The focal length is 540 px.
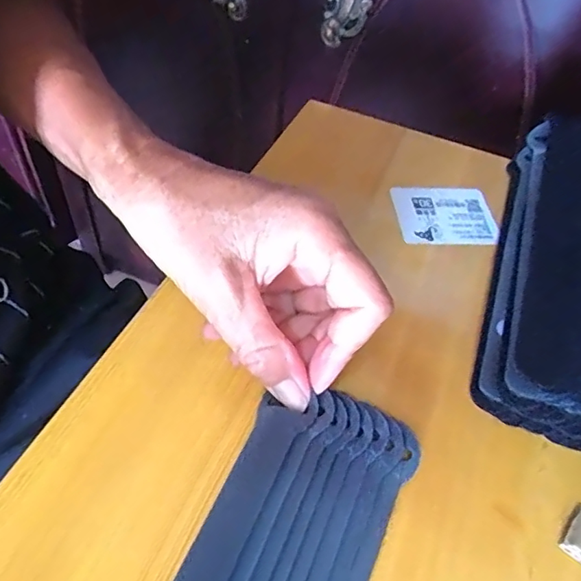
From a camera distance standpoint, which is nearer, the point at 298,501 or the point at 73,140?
the point at 298,501

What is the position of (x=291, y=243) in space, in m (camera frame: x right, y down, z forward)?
(0.001, -0.018, 0.206)

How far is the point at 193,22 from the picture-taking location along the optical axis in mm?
505

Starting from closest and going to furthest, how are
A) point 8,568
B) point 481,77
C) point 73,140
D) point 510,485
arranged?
point 8,568 < point 510,485 < point 73,140 < point 481,77

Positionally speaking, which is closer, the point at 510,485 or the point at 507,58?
the point at 510,485

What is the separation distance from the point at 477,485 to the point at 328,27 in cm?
40.2

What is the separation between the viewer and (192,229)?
0.204 m

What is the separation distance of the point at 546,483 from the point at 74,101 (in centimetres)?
25.9

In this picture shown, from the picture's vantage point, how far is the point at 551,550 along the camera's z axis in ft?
0.686

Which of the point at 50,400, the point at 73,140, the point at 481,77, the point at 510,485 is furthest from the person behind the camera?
the point at 481,77

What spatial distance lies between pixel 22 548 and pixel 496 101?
1.625 ft

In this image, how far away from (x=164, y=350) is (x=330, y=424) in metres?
0.083

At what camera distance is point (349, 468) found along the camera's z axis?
0.669 ft

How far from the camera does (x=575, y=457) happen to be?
0.224 m

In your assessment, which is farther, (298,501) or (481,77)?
(481,77)

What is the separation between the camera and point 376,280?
20.8 centimetres

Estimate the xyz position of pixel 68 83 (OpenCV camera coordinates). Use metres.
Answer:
(-0.101, -0.094, 0.245)

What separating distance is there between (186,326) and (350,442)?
94 millimetres

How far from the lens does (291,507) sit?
19.3 centimetres

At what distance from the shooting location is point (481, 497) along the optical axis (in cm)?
21.2

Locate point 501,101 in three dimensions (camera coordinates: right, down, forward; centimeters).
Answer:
(19.3, -17.3, 48.4)

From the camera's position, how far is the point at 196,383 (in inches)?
9.22

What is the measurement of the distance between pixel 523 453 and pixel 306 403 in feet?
0.306
